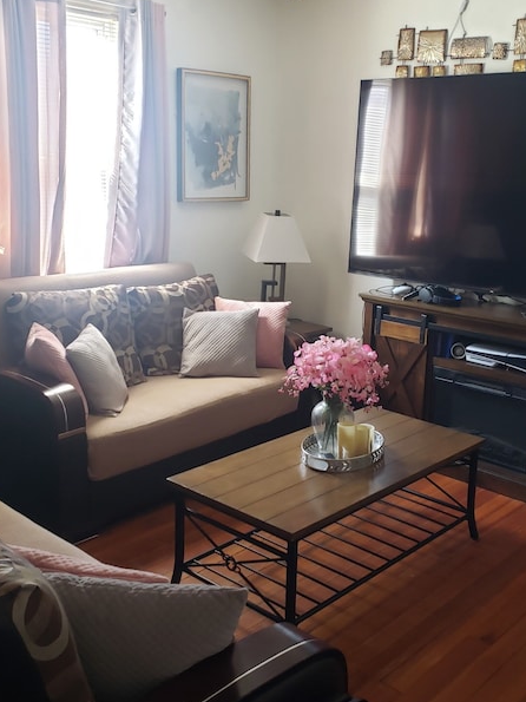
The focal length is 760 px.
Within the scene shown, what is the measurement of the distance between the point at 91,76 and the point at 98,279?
1.04 m

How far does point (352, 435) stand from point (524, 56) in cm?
215

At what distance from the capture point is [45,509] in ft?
9.79

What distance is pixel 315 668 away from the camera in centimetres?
135

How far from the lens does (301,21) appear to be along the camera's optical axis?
14.7 ft

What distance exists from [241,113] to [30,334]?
2035 mm

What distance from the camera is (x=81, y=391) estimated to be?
124 inches

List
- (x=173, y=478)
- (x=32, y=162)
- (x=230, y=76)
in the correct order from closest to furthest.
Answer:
(x=173, y=478), (x=32, y=162), (x=230, y=76)

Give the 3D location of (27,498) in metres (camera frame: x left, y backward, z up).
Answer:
(0.93, -3.08, -0.58)

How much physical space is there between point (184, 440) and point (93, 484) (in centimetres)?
45

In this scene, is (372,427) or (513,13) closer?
(372,427)

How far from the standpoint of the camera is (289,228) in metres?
4.25

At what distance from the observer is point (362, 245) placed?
13.4 ft

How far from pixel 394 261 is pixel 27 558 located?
285 cm

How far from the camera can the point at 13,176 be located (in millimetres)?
3474

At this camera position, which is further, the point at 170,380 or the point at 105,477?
the point at 170,380

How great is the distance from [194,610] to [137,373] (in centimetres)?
232

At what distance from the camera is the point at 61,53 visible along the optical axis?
3526mm

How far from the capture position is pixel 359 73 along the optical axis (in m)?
4.26

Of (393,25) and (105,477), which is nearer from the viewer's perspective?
(105,477)

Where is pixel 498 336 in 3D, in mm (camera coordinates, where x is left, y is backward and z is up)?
(-1090, -3463, 66)

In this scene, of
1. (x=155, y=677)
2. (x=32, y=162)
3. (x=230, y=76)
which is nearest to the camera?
(x=155, y=677)

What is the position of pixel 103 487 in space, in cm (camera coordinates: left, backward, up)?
(63, -306, -54)
